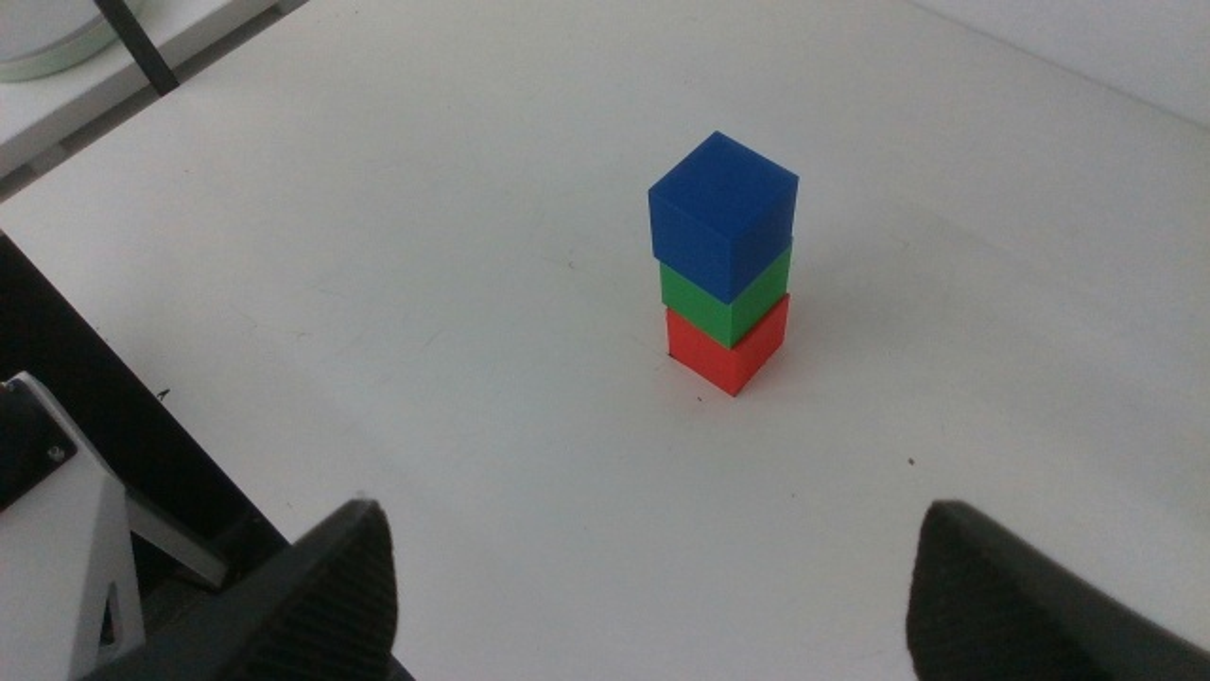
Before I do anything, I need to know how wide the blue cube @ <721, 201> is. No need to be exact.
approx. 7 centimetres
